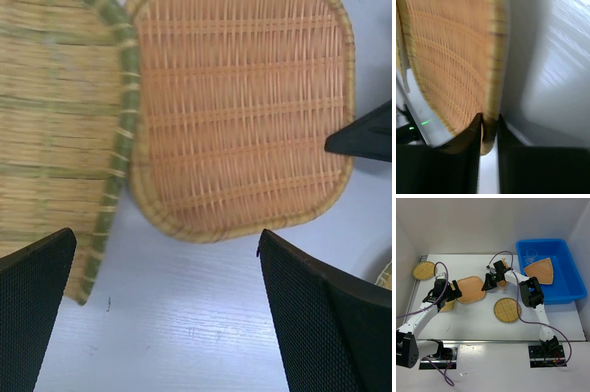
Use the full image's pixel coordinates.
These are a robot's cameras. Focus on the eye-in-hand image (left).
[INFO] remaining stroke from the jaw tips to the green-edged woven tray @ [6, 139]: 0.081 m
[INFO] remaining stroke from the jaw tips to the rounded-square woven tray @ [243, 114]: 0.134 m
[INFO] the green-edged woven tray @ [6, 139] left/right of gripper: left
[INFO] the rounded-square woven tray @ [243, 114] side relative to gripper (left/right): right
